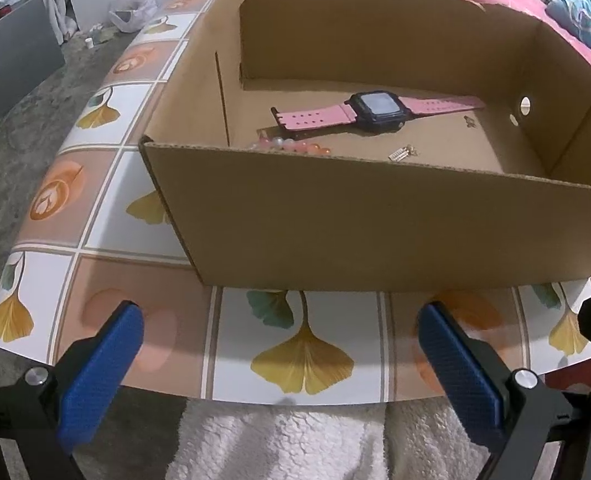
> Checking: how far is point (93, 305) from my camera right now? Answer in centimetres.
Approx. 17.8 centimetres.
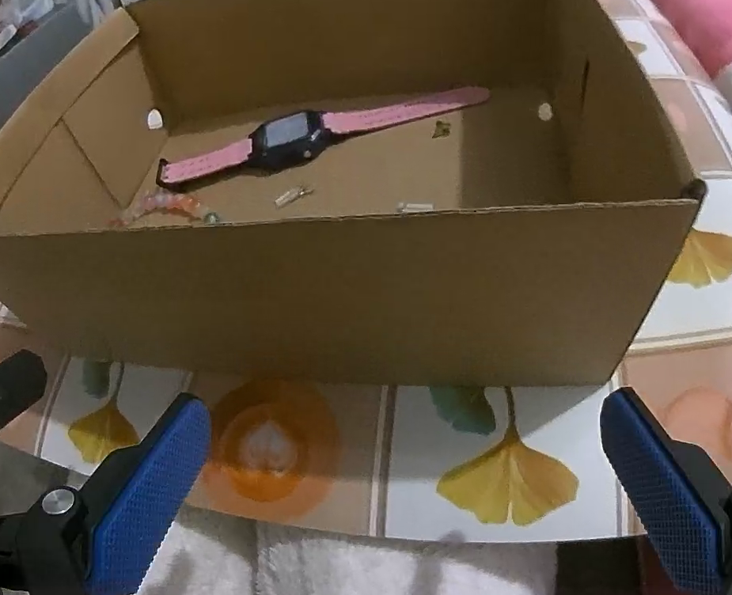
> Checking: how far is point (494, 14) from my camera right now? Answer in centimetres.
Approx. 25.5 centimetres.
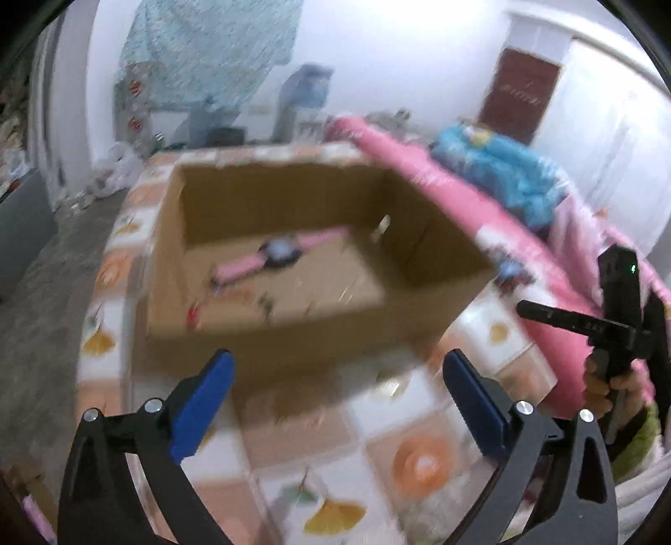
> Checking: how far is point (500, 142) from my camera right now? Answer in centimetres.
Approx. 69.4 centimetres.
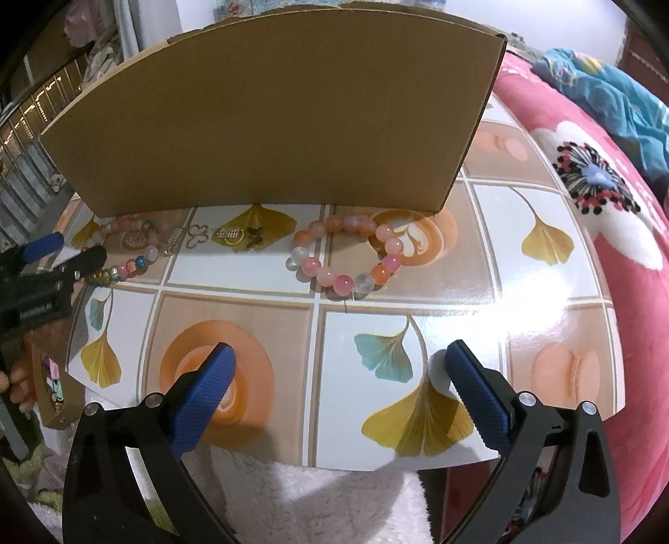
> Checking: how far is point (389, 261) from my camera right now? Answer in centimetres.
Approx. 12.8 centimetres.
